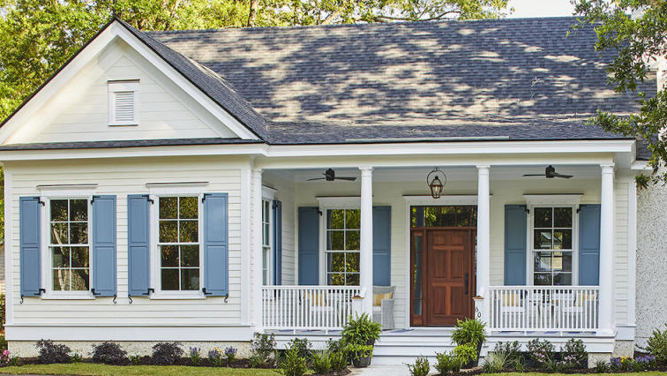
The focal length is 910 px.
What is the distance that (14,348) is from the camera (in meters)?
16.0

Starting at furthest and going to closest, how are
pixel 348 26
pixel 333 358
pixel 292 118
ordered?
1. pixel 348 26
2. pixel 292 118
3. pixel 333 358

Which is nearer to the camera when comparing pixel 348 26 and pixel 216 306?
pixel 216 306

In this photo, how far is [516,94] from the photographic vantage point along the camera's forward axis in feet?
55.4

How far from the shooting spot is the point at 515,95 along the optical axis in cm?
1687

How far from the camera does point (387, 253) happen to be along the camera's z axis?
17.6 meters

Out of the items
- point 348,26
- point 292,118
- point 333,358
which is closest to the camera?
point 333,358

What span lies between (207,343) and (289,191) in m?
3.89

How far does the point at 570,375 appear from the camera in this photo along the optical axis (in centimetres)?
1314

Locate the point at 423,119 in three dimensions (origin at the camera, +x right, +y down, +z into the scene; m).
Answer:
(1.63, -1.23, 16.33)

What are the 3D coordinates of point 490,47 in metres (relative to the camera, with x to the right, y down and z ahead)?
(3.21, -2.87, 18.46)

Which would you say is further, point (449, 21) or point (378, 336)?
point (449, 21)

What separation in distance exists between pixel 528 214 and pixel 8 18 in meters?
15.0

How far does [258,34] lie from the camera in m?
20.1

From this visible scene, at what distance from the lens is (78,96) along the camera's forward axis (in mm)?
16050

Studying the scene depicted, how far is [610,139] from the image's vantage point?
14185mm

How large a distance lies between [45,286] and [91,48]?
421 cm

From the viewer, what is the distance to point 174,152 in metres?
15.3

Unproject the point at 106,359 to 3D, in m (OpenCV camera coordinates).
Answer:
(-3.79, 2.86, 15.24)

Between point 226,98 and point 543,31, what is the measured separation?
695 cm

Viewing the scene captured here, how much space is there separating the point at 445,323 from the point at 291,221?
3600mm

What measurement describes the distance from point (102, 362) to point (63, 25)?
12014mm
